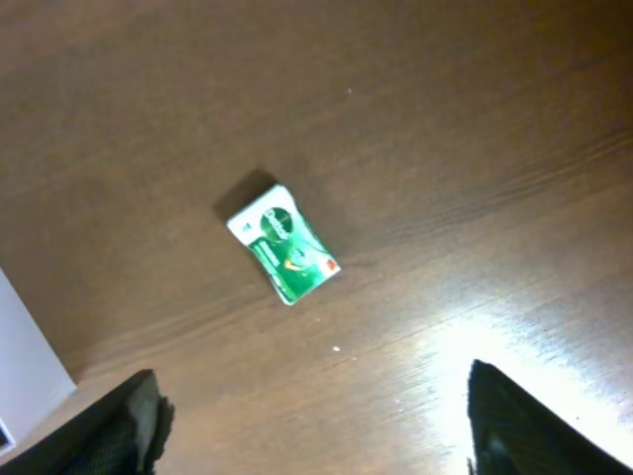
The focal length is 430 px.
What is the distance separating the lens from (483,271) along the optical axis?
40.0cm

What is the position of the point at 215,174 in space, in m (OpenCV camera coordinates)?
(-0.088, -0.055, 0.370)

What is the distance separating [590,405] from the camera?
423 mm

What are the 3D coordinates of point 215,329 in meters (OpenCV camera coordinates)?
(-0.091, 0.083, 0.382)

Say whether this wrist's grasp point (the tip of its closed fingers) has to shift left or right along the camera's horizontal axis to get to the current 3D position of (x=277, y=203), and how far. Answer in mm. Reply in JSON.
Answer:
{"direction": "left", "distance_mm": 27}

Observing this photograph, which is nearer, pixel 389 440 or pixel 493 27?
pixel 493 27

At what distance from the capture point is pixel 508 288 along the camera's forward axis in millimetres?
403

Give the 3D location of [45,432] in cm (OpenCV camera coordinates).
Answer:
(-24.8, 17.8, 37.8)

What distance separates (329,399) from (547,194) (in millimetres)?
275

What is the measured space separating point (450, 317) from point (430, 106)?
0.629 feet

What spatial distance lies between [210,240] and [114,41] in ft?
0.61

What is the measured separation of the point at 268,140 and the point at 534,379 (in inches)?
13.20

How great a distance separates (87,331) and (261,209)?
0.20 metres

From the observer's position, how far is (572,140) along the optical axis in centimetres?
39.5

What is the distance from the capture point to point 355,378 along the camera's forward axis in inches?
15.71

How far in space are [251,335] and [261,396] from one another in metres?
0.06

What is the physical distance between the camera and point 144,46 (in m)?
0.35

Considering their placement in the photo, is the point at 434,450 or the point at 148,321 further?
the point at 434,450

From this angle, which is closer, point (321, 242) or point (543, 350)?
point (321, 242)

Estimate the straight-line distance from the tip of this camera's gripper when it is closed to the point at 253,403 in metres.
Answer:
0.33

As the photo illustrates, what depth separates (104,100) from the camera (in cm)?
35.6

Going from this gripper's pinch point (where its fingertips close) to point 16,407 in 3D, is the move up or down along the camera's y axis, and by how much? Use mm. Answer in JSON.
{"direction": "down", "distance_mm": 89}

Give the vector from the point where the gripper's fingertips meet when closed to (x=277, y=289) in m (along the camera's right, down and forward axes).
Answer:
(-0.028, 0.009, 0.263)

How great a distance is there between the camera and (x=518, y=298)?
0.41 m

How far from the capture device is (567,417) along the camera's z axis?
0.42 metres

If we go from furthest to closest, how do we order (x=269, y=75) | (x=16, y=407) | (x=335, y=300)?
(x=335, y=300), (x=269, y=75), (x=16, y=407)

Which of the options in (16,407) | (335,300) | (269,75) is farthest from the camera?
(335,300)
